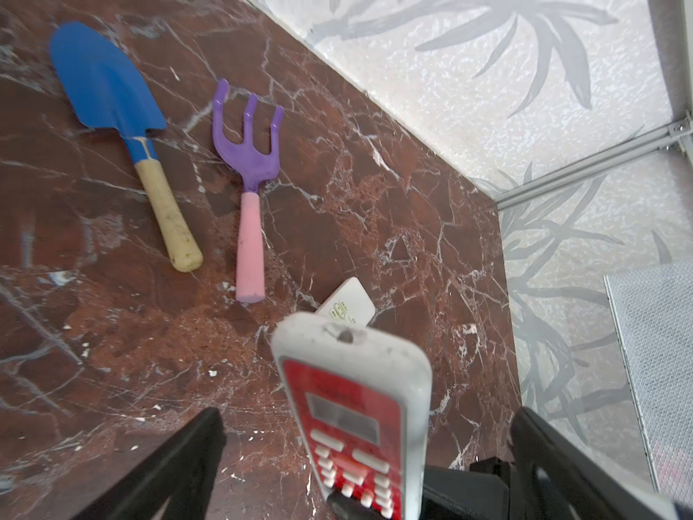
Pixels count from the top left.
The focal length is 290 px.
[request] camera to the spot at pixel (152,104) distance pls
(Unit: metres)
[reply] 0.276
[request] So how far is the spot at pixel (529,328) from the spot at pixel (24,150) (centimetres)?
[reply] 82.8
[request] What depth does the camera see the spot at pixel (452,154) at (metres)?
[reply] 0.644
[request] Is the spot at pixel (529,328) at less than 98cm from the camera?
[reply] yep
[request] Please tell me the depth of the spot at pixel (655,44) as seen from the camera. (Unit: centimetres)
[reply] 41.0
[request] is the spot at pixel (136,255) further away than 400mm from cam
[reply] nope
